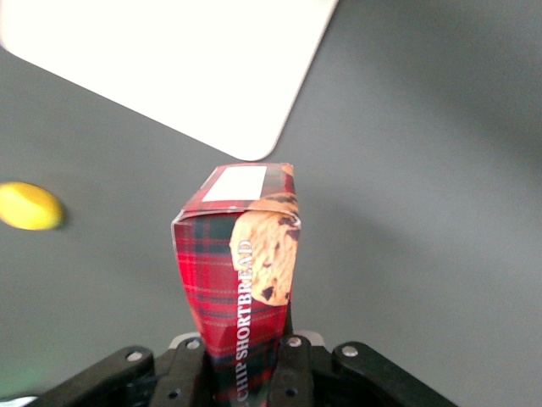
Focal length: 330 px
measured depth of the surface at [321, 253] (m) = 0.444
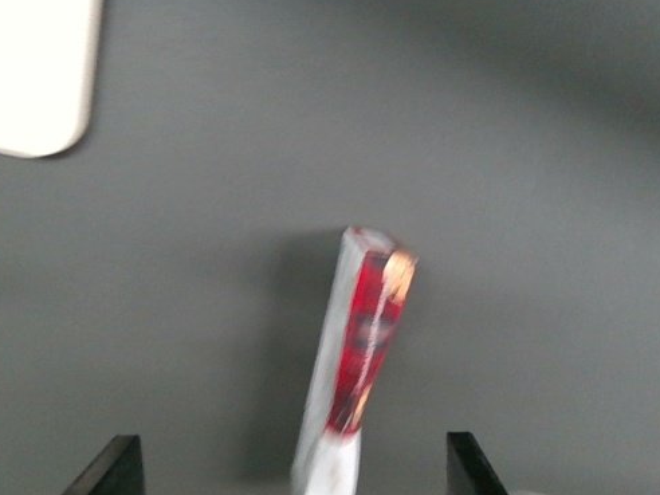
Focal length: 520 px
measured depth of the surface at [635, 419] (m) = 0.555
